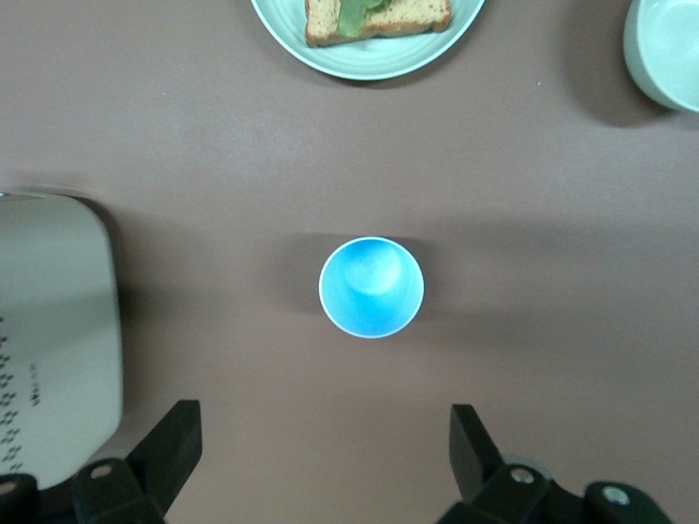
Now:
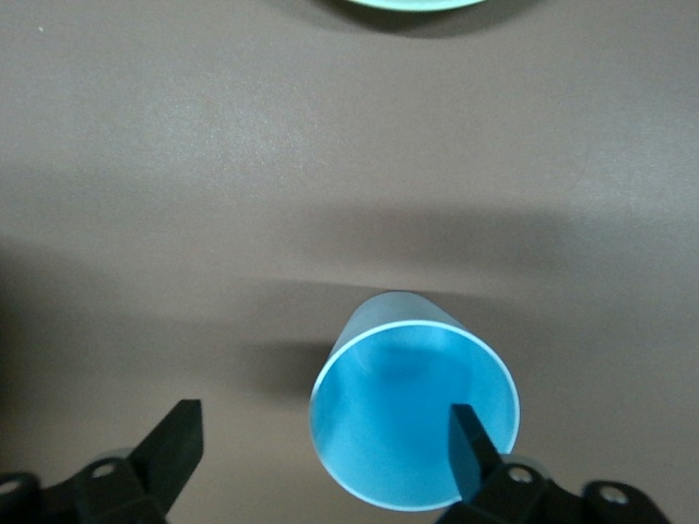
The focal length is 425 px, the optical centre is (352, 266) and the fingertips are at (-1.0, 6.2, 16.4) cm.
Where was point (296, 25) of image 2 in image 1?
[307, 85]
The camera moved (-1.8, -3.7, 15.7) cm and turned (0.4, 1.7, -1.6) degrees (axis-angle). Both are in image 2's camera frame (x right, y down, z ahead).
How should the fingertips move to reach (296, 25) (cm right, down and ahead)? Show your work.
Match in image 1: (307, 85)
Lens distortion: small
Without the rotation = (307, 85) rotated by (-0.4, -1.7, 1.6) degrees = (299, 87)
Parallax in y = 87 - 25 = 62 px
Pixels from centre = 87 - 266 = -179 px
Depth = (focal length * move down - pixels from centre * move ahead) / parallax = (425 * (-3.7) - (-179) * 15.7) / 62 = (-1572.5 - (-2810.3)) / 62 = 1237.8 / 62 = 20.0 cm
Right of the camera ~ -2.7 cm
Down from the camera ~ -11.5 cm
Offset = (right, down, depth) - fingertips = (-2.7, -11.5, 20.0) - (-1.0, 6.2, 16.4) = (-1.7, -17.7, 3.6) cm
If I closed now, would that point be between the fingertips? no
